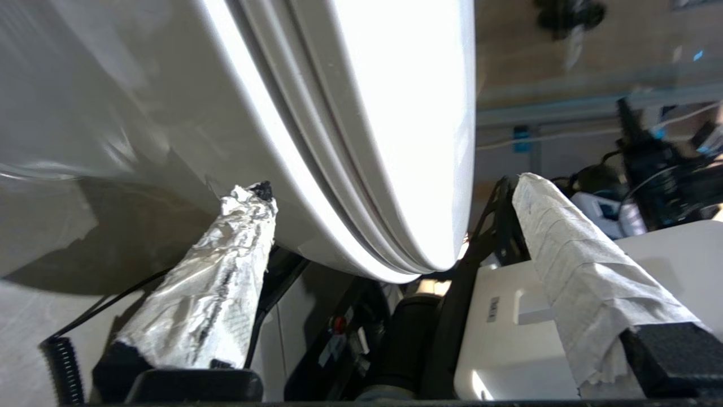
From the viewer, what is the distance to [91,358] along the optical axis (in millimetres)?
443

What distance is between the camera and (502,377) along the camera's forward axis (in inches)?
13.41

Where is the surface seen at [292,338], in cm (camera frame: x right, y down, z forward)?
(-8.1, 15.2, 43.3)

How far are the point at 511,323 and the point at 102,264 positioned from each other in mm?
498

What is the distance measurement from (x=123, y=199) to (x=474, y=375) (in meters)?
0.481

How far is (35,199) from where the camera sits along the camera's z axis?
1.343 ft

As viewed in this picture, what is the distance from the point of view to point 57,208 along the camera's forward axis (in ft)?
1.406

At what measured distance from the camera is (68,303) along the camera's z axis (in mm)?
435

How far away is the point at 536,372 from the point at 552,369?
14 millimetres

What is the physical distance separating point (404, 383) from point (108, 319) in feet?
1.244

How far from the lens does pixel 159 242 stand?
1.745 feet

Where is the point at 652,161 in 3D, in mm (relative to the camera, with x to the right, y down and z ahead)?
(489, -81, 610)

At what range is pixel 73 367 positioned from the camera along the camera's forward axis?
0.426m

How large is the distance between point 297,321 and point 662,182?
61.7 cm

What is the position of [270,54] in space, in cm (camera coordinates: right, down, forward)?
(-3.1, -5.4, 12.7)

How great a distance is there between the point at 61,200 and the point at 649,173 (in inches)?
33.62

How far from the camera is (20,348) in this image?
395 mm

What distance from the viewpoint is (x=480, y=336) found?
0.382 meters
